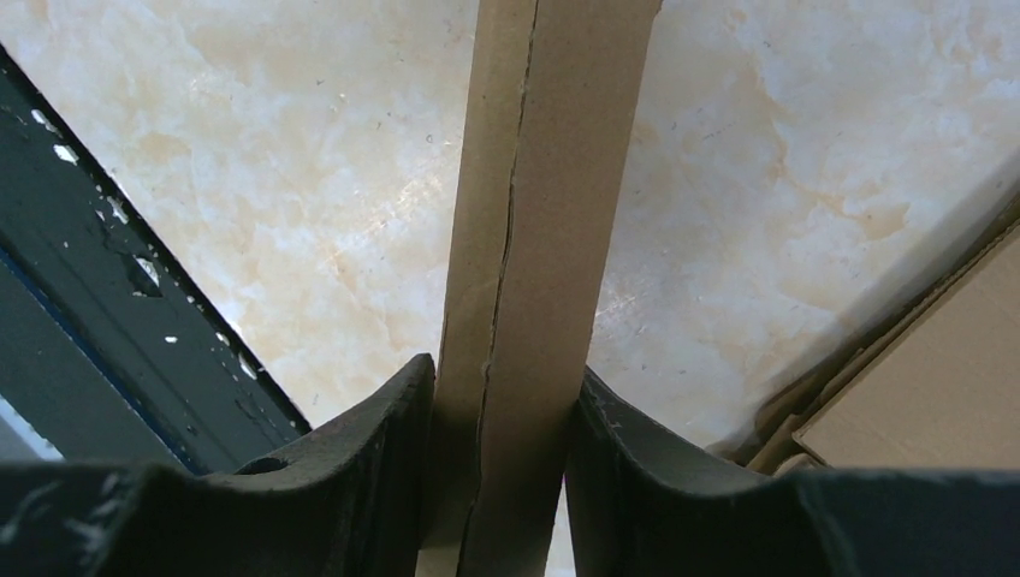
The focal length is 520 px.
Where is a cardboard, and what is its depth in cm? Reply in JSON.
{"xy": [561, 48], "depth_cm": 8.8}
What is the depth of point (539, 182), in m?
0.094
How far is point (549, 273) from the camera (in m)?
0.099
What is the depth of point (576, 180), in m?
0.095
